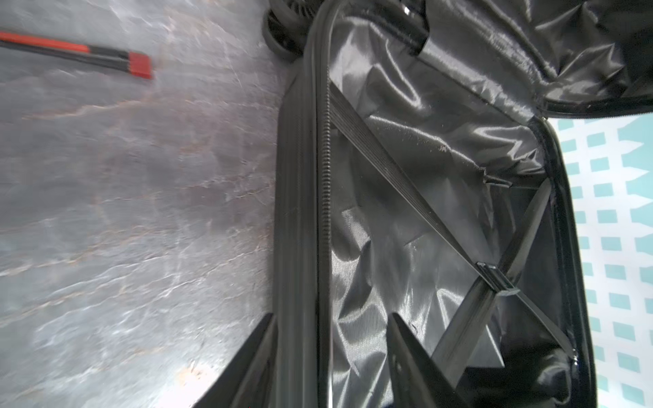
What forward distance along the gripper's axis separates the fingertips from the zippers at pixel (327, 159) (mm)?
41
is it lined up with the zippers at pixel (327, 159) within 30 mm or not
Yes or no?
No
